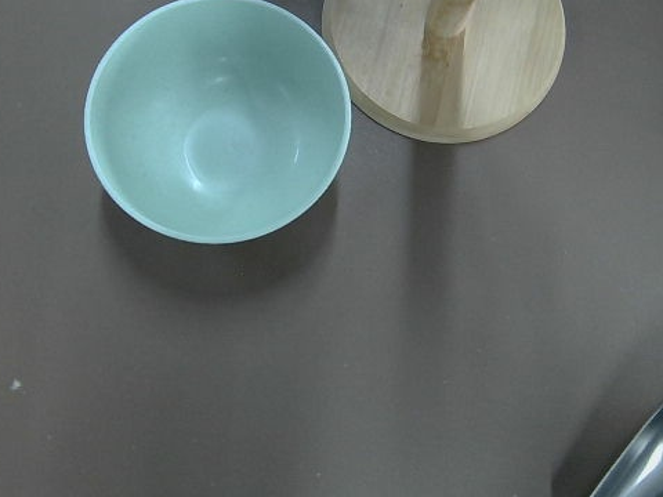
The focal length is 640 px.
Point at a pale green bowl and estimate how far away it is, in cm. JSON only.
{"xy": [217, 109], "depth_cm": 37.0}
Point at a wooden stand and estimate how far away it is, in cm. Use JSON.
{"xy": [445, 26], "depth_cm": 37.5}
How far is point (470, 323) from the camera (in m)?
0.361
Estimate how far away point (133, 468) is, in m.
0.338
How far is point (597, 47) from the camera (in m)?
0.402
